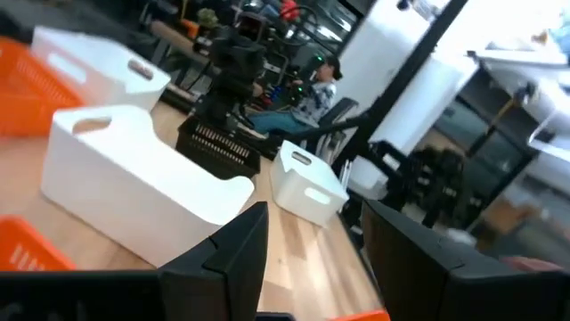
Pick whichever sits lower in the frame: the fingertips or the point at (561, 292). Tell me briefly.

The point at (561, 292) is lower in the frame.

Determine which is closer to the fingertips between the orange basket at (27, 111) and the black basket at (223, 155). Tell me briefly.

It's the orange basket.

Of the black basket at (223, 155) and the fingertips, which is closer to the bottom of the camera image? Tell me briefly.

The fingertips are closer to the bottom edge than the black basket at (223, 155).

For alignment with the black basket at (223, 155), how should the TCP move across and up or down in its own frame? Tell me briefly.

It's 13.1 cm left and 11.3 cm down.

